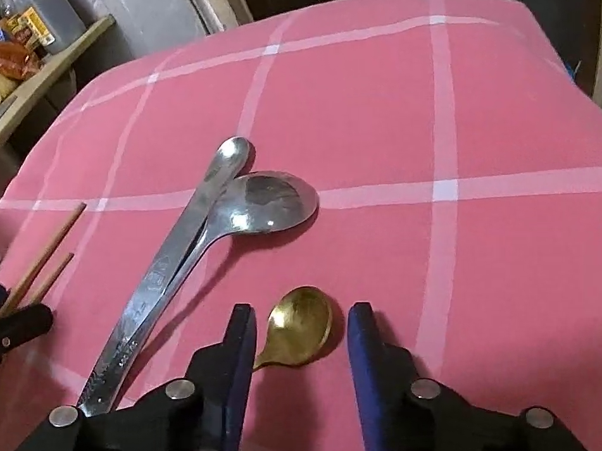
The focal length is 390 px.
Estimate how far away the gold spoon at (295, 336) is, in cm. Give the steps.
Actual size ≈ 2.7 cm
Endpoints: (286, 365), (312, 287)
Size in pixels = sqrt((312 - 286)^2 + (365 - 287)^2) = 82 px
Distance from the camera = focal length * actual size / size in pixels = 390 * 2.7 / 82 = 12.8 cm
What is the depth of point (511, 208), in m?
0.12
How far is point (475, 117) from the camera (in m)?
0.14
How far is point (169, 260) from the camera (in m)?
0.17
